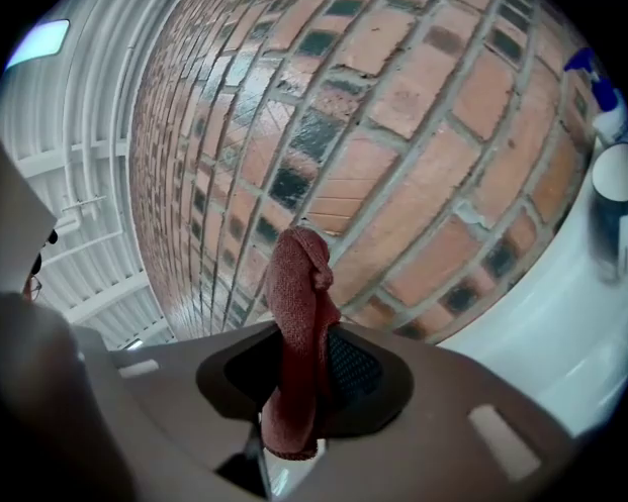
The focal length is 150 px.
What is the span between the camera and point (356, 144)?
0.419ft

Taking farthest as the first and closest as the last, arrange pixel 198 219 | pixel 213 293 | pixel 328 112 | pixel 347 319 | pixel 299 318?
pixel 213 293
pixel 198 219
pixel 347 319
pixel 328 112
pixel 299 318

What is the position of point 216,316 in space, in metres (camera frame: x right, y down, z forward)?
(-0.318, 0.218, 0.432)

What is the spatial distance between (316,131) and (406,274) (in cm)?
18.3

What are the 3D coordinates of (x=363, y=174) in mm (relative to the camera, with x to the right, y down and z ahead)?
(49, -75, 136)

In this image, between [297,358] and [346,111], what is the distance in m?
0.212

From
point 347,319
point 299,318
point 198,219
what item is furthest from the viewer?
point 198,219

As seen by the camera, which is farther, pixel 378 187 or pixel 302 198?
pixel 302 198

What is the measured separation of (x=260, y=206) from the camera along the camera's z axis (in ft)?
0.657

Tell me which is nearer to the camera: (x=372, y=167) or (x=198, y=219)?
(x=372, y=167)

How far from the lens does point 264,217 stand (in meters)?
0.204

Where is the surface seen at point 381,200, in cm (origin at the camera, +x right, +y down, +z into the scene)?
(6.7, -4.9, 13.9)

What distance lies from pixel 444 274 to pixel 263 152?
0.257 meters

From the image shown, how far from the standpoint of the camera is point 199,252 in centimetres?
32.6

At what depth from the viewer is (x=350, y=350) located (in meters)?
0.072

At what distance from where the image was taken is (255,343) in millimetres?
68

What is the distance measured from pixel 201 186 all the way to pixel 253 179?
0.145 m

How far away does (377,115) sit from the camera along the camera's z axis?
0.109 meters

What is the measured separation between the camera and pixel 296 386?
8.0 cm

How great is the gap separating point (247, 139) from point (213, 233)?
0.189 meters

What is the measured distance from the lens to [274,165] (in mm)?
169

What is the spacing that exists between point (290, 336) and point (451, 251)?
16.8 centimetres

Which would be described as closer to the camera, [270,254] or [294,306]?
[294,306]
